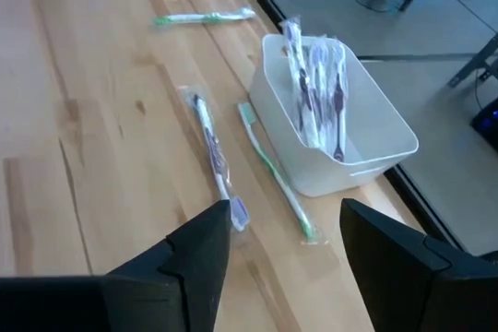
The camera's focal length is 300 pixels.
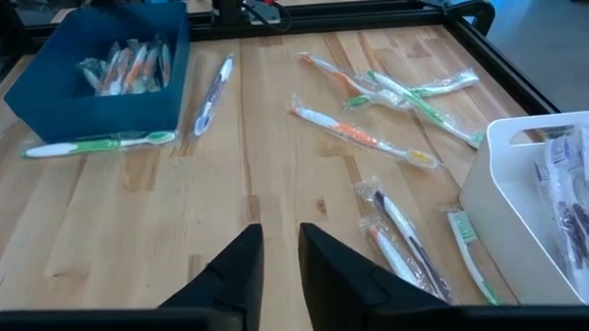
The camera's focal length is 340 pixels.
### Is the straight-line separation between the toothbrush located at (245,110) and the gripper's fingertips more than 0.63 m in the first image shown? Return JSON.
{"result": false}

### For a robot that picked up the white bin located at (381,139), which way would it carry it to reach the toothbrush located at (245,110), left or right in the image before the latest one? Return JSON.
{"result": "left"}

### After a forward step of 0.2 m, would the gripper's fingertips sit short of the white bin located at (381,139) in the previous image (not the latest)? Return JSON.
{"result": true}

